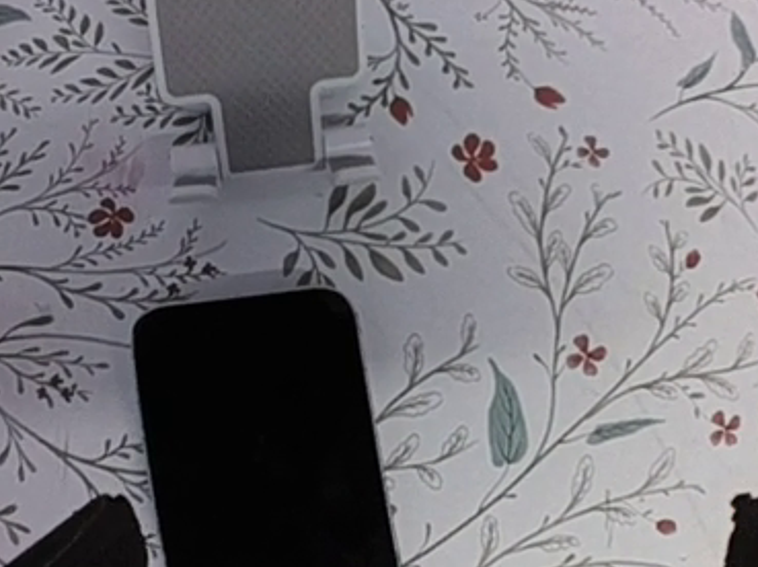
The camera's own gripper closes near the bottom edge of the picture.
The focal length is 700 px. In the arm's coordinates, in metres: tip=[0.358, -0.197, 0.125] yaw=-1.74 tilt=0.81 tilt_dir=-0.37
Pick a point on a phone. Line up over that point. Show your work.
Phone: pixel (268, 489)
Spot straight below the gripper: (359, 488)
Offset right in the picture ≈ -0.027 m
Offset up in the picture ≈ -0.001 m
Picture right, in the arm's axes = (cos(yaw), sin(yaw)) = (cos(-1.74), sin(-1.74)) = (-0.168, -0.986)
Picture up, in the arm's axes = (-sin(yaw), cos(yaw)) = (0.986, -0.168)
Move = offset right × picture right + offset up × picture up = -0.027 × (-0.168, -0.986) + (-0.001) × (0.986, -0.168) = (0.004, 0.027) m
New position = tip + move = (0.358, -0.197) + (0.004, 0.027) = (0.362, -0.170) m
Distance to move = √(0.004² + 0.027²) = 0.027 m
Lined up already (within 0.02 m)? 0.027 ≥ 0.02, so no
